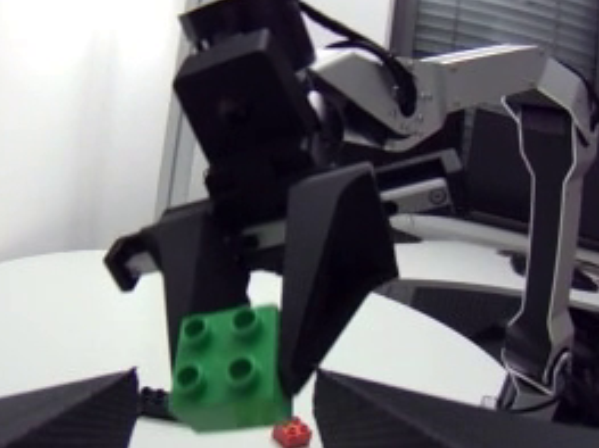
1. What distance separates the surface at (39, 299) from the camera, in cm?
Around 77.2 centimeters.
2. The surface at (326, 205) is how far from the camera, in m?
That's 0.178 meters.
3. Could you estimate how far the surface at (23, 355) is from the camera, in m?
That's 0.583 meters.
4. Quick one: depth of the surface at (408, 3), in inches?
Roughly 107.4 inches.
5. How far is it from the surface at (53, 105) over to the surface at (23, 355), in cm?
Looks like 61.1 centimeters.
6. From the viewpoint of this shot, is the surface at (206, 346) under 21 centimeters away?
Yep
